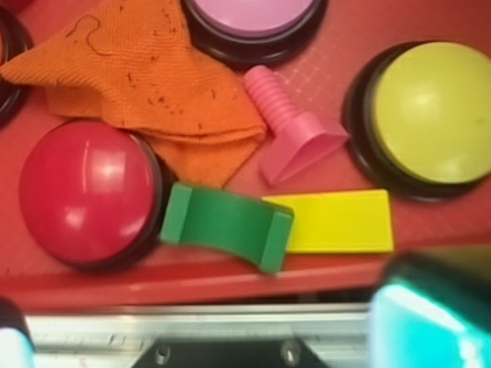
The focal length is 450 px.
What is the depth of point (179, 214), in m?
0.218
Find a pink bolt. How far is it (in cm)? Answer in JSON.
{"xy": [303, 141], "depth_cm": 20.8}
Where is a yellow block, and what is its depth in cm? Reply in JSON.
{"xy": [333, 222], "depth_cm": 22.8}
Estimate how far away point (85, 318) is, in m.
0.231
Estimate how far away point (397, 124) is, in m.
0.216
